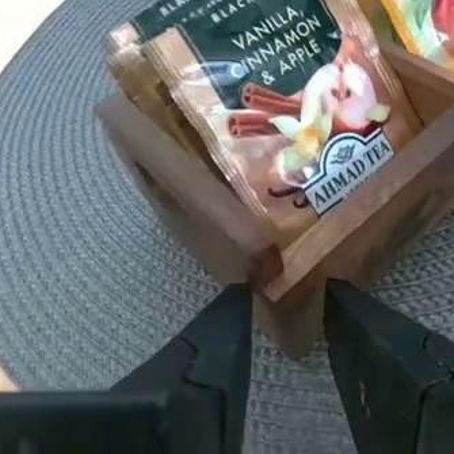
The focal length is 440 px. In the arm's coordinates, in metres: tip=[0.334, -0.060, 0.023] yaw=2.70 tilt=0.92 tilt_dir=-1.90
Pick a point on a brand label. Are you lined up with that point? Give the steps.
Brand label: at (355, 155)
Going straight down, the gripper lands at: (284, 291)
Error right in the picture ≈ 0.023 m
Error up in the picture ≈ 0.041 m
Picture right, in the arm's axes = (cos(yaw), sin(yaw)) = (cos(2.70), sin(2.70)) = (-0.904, 0.427)
Picture up, in the arm's axes = (-sin(yaw), cos(yaw)) = (-0.427, -0.904)
Move = error right · picture right + error up · picture up = 0.023 · (-0.904, 0.427) + 0.041 · (-0.427, -0.904) = (-0.038, -0.027) m
Target = tip + move = (0.334, -0.060) + (-0.038, -0.027) = (0.296, -0.087) m
Distance to move = √((-0.038)² + (-0.027)²) = 0.047 m
Lined up (within 0.02 m)? 0.047 ≥ 0.02, so no
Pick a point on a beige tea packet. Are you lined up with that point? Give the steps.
Beige tea packet: at (286, 90)
Going straight down, the gripper lands at: (284, 291)
Error right in the picture ≈ 0.004 m
Error up in the picture ≈ 0.054 m
Picture right, in the arm's axes = (cos(yaw), sin(yaw)) = (cos(2.70), sin(2.70)) = (-0.904, 0.427)
Picture up, in the arm's axes = (-sin(yaw), cos(yaw)) = (-0.427, -0.904)
Move = error right · picture right + error up · picture up = 0.004 · (-0.904, 0.427) + 0.054 · (-0.427, -0.904) = (-0.027, -0.047) m
Target = tip + move = (0.334, -0.060) + (-0.027, -0.047) = (0.307, -0.107) m
Distance to move = √((-0.027)² + (-0.047)²) = 0.054 m
Lined up (within 0.02 m)? 0.054 ≥ 0.02, so no
